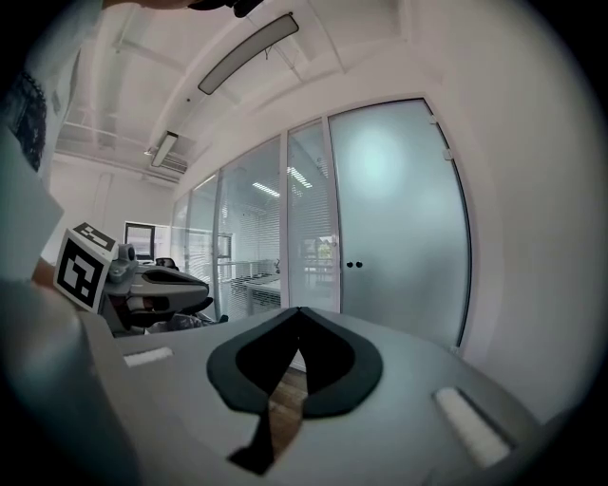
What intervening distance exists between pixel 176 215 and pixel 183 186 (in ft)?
2.08

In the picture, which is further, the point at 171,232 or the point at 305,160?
the point at 171,232

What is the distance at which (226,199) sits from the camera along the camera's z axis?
1507 mm

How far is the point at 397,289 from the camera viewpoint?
2.394 ft

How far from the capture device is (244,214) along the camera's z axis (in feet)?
4.38

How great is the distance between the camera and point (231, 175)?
150.9 centimetres

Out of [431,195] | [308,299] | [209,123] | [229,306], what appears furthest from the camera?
[209,123]

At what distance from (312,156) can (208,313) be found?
7.293 ft

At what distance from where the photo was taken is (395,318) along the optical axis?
2.343ft

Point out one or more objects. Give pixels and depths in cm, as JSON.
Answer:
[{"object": "door", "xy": [404, 219], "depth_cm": 74.1}]

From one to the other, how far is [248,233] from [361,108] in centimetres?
145.7

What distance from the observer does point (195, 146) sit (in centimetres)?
232.8

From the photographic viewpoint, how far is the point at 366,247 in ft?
2.76

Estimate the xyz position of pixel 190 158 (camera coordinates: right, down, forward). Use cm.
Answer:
(-239.1, -169.5, 237.2)

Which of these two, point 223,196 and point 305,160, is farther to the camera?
point 223,196

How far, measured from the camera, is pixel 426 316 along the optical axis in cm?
62.5

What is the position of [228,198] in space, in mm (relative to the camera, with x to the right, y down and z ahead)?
(-835, -434, 1489)

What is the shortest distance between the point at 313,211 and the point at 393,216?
0.52 metres
